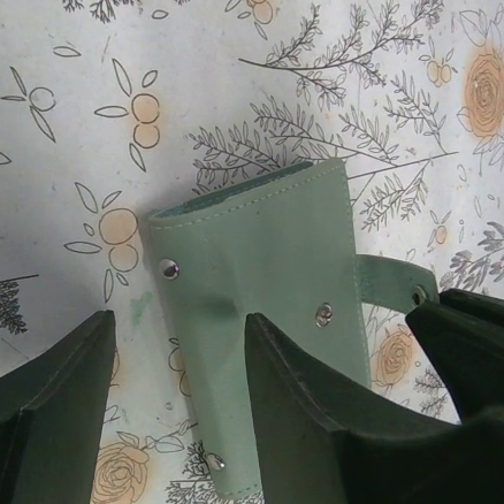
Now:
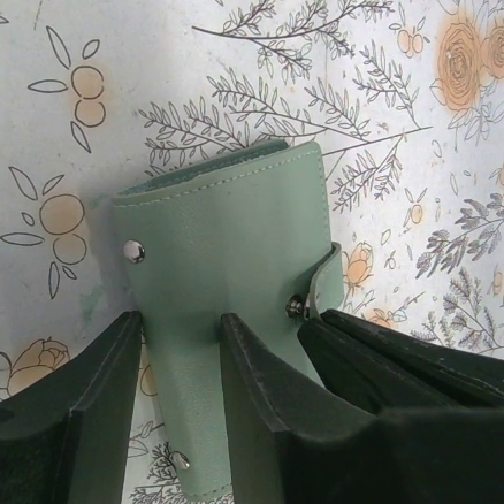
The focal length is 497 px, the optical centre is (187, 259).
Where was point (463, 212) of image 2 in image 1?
[486, 234]
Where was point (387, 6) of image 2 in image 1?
[417, 39]
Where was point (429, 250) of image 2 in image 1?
[452, 269]
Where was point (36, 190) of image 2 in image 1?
[97, 204]
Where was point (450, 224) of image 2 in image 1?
[473, 246]
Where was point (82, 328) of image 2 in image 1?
[131, 330]
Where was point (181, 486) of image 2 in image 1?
[213, 482]
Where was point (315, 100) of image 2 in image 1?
[348, 126]
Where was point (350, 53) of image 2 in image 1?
[382, 82]
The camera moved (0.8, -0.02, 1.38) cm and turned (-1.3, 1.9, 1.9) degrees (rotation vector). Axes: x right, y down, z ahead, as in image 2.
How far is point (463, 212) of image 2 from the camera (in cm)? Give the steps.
Match in image 1: (486, 234)
Lens distortion: small
Corrected for the turn = (486, 234) rotated by (1.3, -1.9, -1.9) degrees = (463, 214)
Disparity in y = 214 - 212 = 2 px, too small to triangulate
Depth ≈ 25.7 cm
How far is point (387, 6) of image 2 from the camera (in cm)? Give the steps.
Match in image 1: (417, 39)
Lens distortion: small
Corrected for the turn = (417, 39) rotated by (1.3, -1.9, -1.9) degrees = (392, 21)
Disparity in y = 21 - 6 = 15 px
Pixels from centre = 21 - 259 = -238 px
Depth = (focal length * move down - pixels from centre * move ahead) / disparity = (497 * (-0.02) - (-238) * 1.38) / 15 = (-9.94 - (-328.44)) / 15 = 318.5 / 15 = 21.2 cm
